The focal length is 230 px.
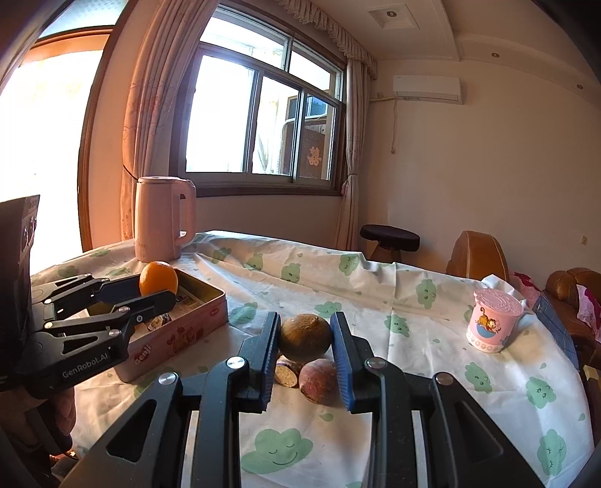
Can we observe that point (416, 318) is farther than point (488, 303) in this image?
Yes

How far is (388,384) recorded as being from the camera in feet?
0.210

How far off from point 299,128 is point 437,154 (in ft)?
4.722

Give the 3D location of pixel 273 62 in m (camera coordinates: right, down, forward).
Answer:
(-0.242, -1.617, 1.370)

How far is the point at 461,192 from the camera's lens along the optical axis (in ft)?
6.132

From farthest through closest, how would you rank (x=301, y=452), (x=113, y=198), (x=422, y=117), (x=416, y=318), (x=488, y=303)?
(x=422, y=117)
(x=113, y=198)
(x=416, y=318)
(x=488, y=303)
(x=301, y=452)

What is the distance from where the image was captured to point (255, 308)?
369 mm

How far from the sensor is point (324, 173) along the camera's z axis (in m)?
2.311

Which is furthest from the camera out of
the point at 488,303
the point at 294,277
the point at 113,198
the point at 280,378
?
the point at 113,198

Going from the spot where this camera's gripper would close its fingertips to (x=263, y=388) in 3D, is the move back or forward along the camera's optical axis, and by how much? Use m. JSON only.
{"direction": "back", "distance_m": 0.059}

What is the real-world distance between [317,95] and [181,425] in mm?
2385

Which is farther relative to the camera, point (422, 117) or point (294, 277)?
point (422, 117)

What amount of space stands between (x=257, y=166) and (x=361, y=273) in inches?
58.35

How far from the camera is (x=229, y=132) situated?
136.8 centimetres

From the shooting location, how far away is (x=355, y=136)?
209.3 centimetres

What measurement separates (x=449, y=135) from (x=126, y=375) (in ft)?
9.000

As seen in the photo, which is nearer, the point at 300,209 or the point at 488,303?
the point at 488,303

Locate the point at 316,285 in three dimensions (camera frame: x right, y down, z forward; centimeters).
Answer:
(2.6, 5.5, 46.6)

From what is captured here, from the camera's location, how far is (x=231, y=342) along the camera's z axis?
0.941 feet

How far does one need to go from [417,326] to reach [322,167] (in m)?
2.209

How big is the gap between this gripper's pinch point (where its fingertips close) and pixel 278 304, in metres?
0.275

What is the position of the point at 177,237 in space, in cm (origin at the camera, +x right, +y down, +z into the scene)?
(-32.3, -5.4, 53.0)

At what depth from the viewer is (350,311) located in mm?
398

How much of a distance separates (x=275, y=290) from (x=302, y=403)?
258 millimetres

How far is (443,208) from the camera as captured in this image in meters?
2.035

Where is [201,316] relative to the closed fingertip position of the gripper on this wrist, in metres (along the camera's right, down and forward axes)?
(-0.137, 0.040, 0.150)

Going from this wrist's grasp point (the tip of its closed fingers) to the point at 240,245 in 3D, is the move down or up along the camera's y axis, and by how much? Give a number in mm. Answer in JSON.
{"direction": "up", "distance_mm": 68}
